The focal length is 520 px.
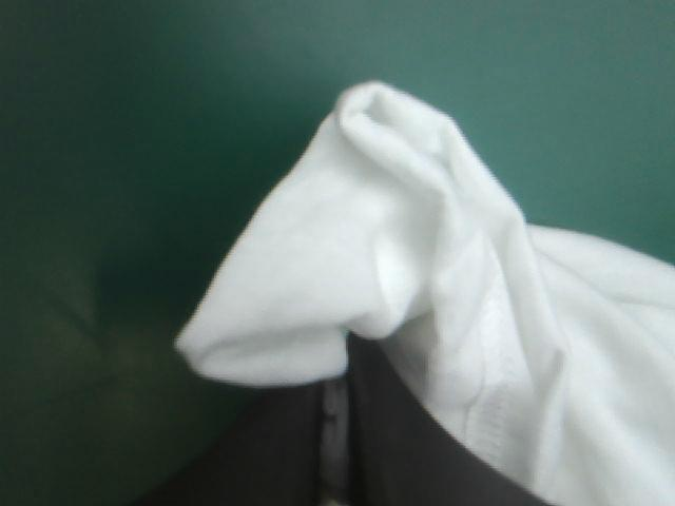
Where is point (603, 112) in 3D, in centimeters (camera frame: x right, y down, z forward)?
(6.2, -2.6, 12.1)

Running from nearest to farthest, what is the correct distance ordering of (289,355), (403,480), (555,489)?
(403,480) → (289,355) → (555,489)

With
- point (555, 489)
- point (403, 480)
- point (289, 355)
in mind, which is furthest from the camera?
point (555, 489)

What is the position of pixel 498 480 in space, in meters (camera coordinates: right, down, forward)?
(0.020, 0.031, 0.064)

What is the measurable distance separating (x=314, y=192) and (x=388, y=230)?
0.019 m

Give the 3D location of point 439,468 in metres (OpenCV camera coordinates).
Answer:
(0.013, 0.030, 0.066)

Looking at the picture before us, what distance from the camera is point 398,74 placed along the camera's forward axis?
0.115 metres

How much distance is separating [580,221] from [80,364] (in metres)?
0.123

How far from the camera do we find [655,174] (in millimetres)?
124

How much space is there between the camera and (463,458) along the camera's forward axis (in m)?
0.069

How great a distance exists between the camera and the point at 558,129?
121 millimetres

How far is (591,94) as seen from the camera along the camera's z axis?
0.120m

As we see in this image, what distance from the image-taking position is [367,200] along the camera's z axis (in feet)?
0.382

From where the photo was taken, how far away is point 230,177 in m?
0.117

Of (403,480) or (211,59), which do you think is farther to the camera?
(211,59)

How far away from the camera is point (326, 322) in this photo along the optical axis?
10.7 cm

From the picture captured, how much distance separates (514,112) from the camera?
119 millimetres

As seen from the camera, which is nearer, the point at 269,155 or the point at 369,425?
the point at 369,425

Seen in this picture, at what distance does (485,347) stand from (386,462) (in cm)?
6.3

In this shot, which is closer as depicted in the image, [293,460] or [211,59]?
[293,460]

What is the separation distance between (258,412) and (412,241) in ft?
0.176

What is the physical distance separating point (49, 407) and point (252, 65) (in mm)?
93

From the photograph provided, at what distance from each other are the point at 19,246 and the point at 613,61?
0.455 ft
